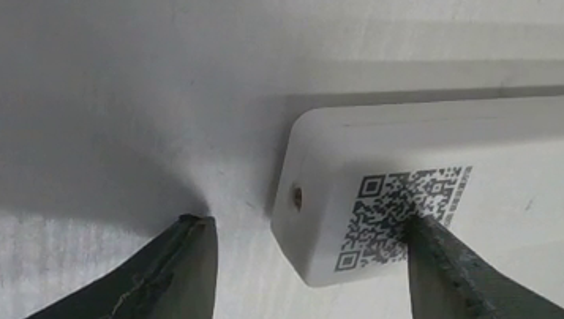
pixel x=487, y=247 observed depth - 0.16 meters
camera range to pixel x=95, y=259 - 0.14 meters
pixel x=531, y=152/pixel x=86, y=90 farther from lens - Pixel x=531, y=152
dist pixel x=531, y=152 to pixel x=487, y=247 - 0.03 meters
